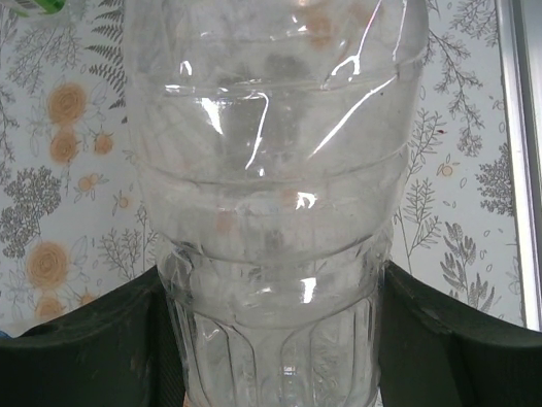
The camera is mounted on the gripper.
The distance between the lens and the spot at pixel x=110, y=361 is 8 cm.
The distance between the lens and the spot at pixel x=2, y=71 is 39 cm.
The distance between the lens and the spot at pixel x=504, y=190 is 29 cm.
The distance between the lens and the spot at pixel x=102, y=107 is 36 cm.
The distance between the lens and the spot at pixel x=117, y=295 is 10 cm.
